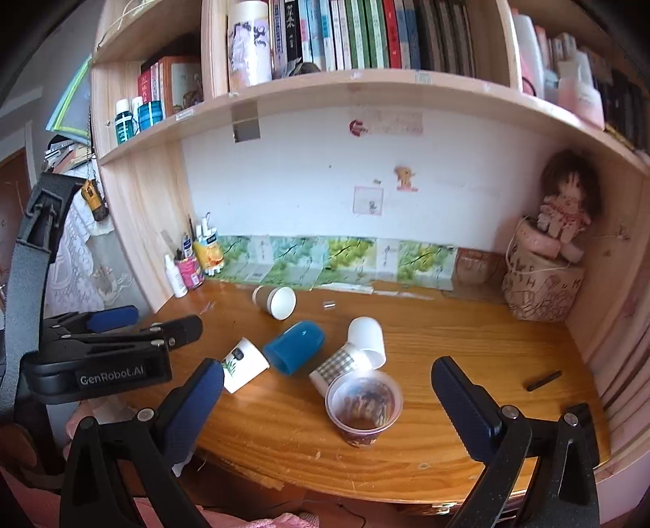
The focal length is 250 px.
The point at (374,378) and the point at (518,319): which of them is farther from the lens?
The point at (518,319).
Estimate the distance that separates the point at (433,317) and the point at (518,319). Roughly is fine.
235 mm.
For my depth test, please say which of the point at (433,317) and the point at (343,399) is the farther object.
The point at (433,317).
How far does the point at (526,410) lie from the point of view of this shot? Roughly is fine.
304 mm.
